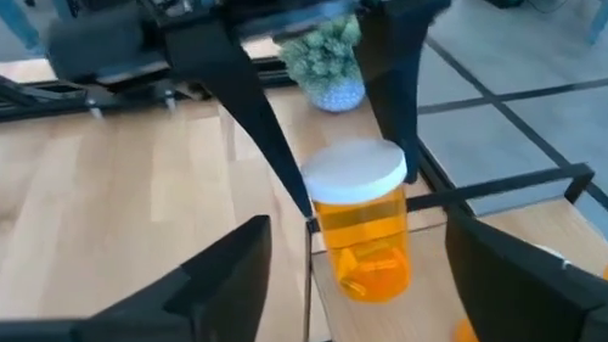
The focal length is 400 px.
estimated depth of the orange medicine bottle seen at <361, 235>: 17.1 cm
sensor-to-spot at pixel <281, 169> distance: 17.4 cm
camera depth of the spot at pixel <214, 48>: 15.0 cm
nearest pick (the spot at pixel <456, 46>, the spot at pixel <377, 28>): the spot at pixel <377, 28>
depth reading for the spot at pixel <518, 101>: 209.3 cm
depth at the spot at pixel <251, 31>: 15.3 cm
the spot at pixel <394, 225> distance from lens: 17.3 cm
